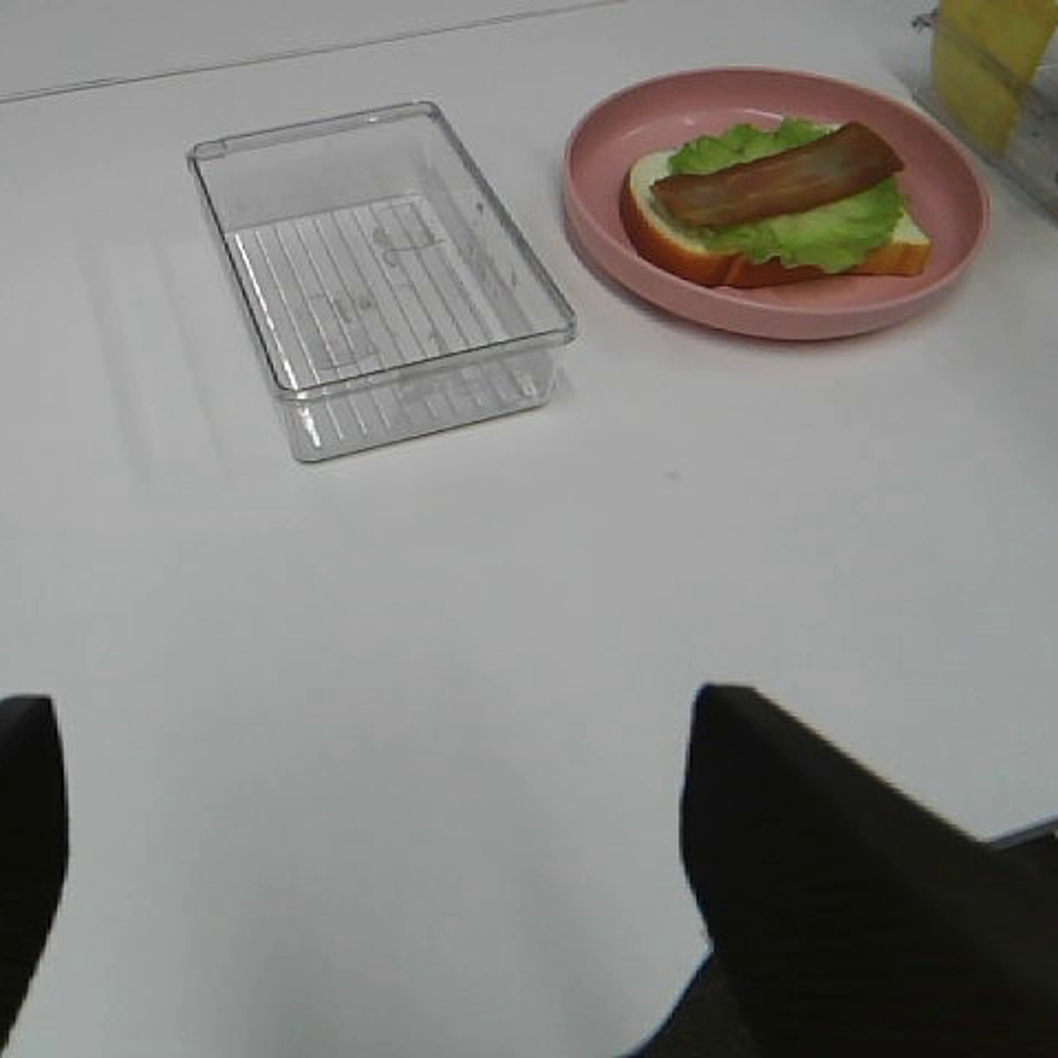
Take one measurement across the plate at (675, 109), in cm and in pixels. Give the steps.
Real span: about 20.5 cm
Edges: (565, 203), (988, 203)
Span in pixels = 988 - 565 = 423 px
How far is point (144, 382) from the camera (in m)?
0.507
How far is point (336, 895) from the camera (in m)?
0.352
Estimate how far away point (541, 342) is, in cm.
45.4
